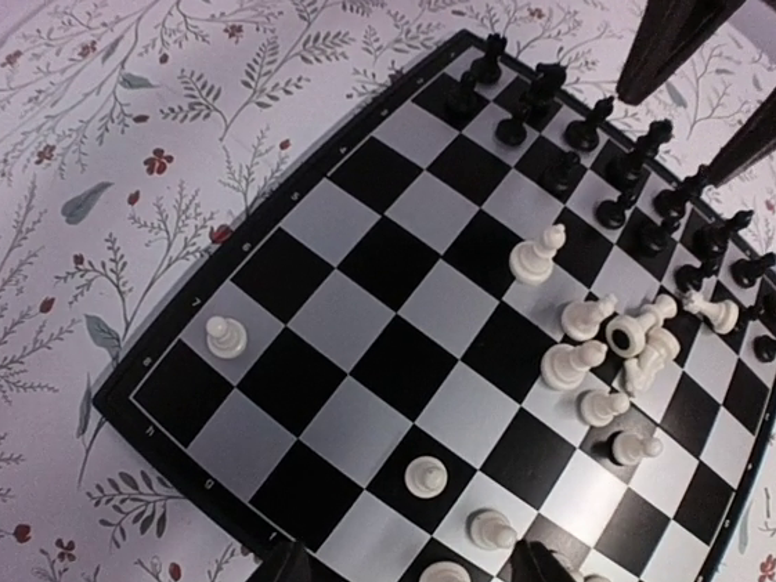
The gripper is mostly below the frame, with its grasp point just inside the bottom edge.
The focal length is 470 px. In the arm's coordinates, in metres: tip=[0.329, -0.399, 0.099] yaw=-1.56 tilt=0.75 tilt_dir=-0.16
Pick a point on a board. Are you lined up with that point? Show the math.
Board: pixel (400, 342)
Spot straight below the gripper: (379, 522)
Offset right in the picture ≈ 0.008 m
Offset up in the picture ≈ 0.070 m
Picture right, in the arm's axes = (cos(yaw), sin(yaw)) = (cos(-1.56), sin(-1.56)) = (0.011, -1.000)
Picture up, in the arm's axes = (-sin(yaw), cos(yaw)) = (1.000, 0.011)
Move = offset right · picture right + offset up · picture up = 0.008 · (0.011, -1.000) + 0.070 · (1.000, 0.011) = (0.070, -0.007) m
New position = tip + move = (0.329, -0.399) + (0.070, -0.007) = (0.399, -0.406) m
Distance to move = √(0.070² + (-0.007)²) = 0.070 m
Lined up (within 0.02 m)? 0.070 ≥ 0.02, so no
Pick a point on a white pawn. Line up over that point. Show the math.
White pawn: pixel (531, 256)
Spot straight below the gripper: (379, 522)
Offset right in the picture ≈ 0.062 m
Offset up in the picture ≈ 0.106 m
Picture right, in the arm's axes = (cos(yaw), sin(yaw)) = (cos(-1.56), sin(-1.56)) = (0.011, -1.000)
Picture up, in the arm's axes = (-sin(yaw), cos(yaw)) = (1.000, 0.011)
Move = offset right · picture right + offset up · picture up = 0.062 · (0.011, -1.000) + 0.106 · (1.000, 0.011) = (0.107, -0.061) m
New position = tip + move = (0.329, -0.399) + (0.107, -0.061) = (0.436, -0.460) m
Distance to move = √(0.107² + (-0.061)²) = 0.123 m
Lined up to begin with (within 0.02 m)? 0.123 ≥ 0.02, so no
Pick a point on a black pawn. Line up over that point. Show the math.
Black pawn: pixel (747, 270)
Spot straight below the gripper: (379, 522)
Offset right in the picture ≈ 0.201 m
Offset up in the picture ≈ 0.115 m
Picture right, in the arm's axes = (cos(yaw), sin(yaw)) = (cos(-1.56), sin(-1.56)) = (0.011, -1.000)
Picture up, in the arm's axes = (-sin(yaw), cos(yaw)) = (1.000, 0.011)
Move = offset right · picture right + offset up · picture up = 0.201 · (0.011, -1.000) + 0.115 · (1.000, 0.011) = (0.117, -0.200) m
New position = tip + move = (0.329, -0.399) + (0.117, -0.200) = (0.446, -0.599) m
Distance to move = √(0.117² + (-0.200)²) = 0.232 m
Lined up to begin with (within 0.02 m)? 0.232 ≥ 0.02, so no
